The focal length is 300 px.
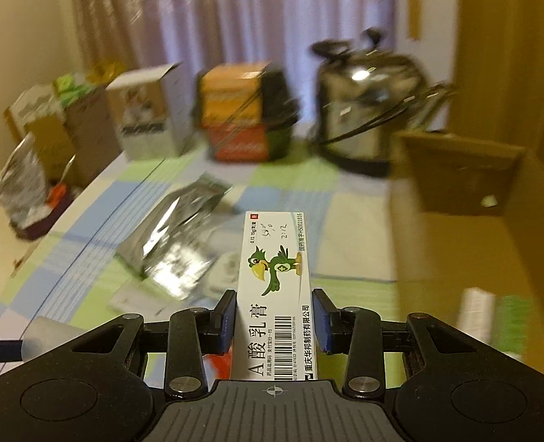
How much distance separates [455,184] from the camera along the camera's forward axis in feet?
1.266

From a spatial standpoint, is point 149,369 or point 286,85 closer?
point 149,369

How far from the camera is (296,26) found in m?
1.270

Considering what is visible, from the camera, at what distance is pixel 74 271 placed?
0.393 metres

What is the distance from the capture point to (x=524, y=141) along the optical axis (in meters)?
0.581

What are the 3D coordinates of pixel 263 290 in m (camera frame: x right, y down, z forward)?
(-0.004, 0.032, 0.137)

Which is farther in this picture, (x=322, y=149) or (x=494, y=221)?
(x=322, y=149)

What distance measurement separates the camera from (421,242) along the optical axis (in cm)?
22.5

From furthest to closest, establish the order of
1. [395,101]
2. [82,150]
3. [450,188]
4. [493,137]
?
[82,150], [493,137], [395,101], [450,188]

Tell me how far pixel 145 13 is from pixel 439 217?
1.696 metres

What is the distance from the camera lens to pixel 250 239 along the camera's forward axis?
158 millimetres

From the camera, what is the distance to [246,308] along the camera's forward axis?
5.18 inches

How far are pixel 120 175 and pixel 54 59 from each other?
1.624 m

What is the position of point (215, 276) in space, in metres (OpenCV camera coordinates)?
(-0.065, 0.063, 0.343)

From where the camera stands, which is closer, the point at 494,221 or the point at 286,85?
the point at 494,221

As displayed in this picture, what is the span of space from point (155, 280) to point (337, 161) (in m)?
0.361

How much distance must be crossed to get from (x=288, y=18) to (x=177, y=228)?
4.373 ft

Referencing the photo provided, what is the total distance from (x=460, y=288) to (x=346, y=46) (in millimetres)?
467

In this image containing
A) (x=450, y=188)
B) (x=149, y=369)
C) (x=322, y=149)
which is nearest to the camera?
(x=149, y=369)

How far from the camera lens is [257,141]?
1.755 ft

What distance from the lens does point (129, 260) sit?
0.389 meters

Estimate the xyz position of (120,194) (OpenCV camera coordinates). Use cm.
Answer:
(-29.4, -5.2, 54.1)

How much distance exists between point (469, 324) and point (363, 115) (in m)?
0.361
